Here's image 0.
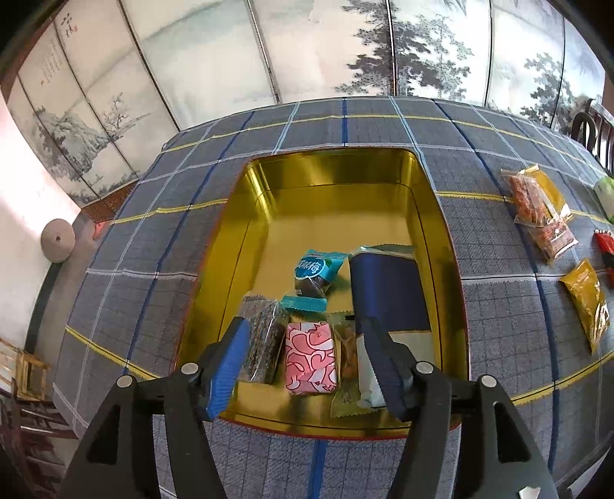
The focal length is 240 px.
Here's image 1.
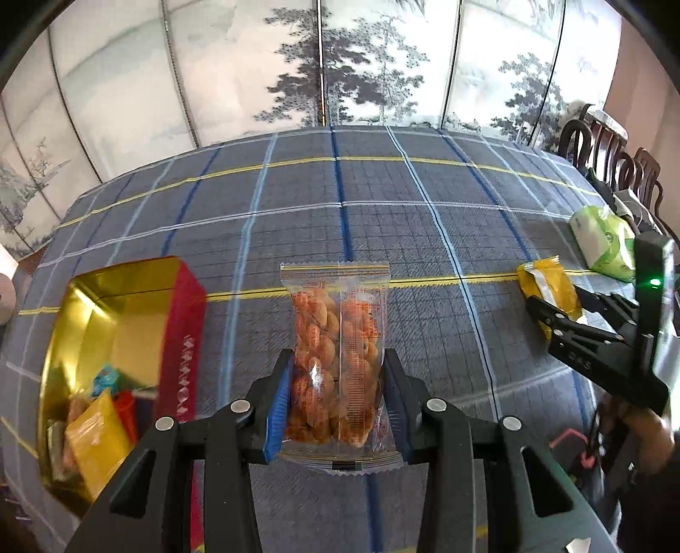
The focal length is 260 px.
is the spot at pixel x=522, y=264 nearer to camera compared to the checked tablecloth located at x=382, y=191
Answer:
Yep.
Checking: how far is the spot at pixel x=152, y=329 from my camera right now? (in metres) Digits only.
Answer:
0.197
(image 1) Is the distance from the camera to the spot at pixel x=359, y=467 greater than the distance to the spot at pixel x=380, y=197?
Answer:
Nope.
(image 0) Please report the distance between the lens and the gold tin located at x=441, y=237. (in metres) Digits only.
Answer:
0.150
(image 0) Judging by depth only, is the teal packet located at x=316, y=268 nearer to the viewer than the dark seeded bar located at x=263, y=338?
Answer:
Nope.
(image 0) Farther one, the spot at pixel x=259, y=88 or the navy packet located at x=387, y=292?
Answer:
spot at pixel x=259, y=88
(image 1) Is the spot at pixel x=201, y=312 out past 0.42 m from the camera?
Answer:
Nope.
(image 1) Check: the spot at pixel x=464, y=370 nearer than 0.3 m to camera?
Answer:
Yep.
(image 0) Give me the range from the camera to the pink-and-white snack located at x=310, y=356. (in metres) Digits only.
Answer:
0.137
